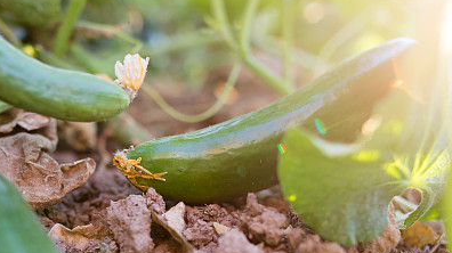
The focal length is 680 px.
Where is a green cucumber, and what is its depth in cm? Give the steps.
Position in the image: (263, 131)
Opposite edges: (142, 188), (411, 45)
Apparent size = √((411 - 142)² + (188 - 45)²) = 305 px
Real size ≈ 14.1 cm
Depth = focal length · real size / apparent size = 680 · 14.1 / 305 = 31.4 cm
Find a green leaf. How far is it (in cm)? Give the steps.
Position in the image: (363, 172)
Opposite edges: (290, 202), (441, 143)
Apparent size = √((441 - 290)² + (202 - 143)²) = 162 px
Real size ≈ 6.4 cm
Depth = focal length · real size / apparent size = 680 · 6.4 / 162 = 26.9 cm
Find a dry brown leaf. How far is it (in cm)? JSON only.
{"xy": [33, 168], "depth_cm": 30.7}
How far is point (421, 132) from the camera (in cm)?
27.7
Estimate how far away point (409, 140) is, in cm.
27.2
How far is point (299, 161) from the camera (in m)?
0.257
